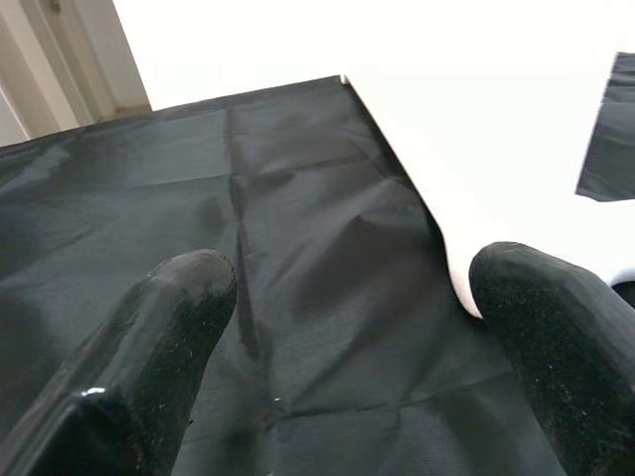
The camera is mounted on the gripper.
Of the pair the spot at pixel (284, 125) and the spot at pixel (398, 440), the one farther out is the spot at pixel (284, 125).
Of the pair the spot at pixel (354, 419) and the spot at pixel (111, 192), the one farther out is the spot at pixel (111, 192).
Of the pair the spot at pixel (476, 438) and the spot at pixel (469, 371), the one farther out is the spot at pixel (469, 371).
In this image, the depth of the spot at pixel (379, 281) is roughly 19.2cm.
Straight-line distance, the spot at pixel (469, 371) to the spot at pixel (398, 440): 3.8cm.
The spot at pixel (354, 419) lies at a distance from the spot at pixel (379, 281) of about 7.1cm.
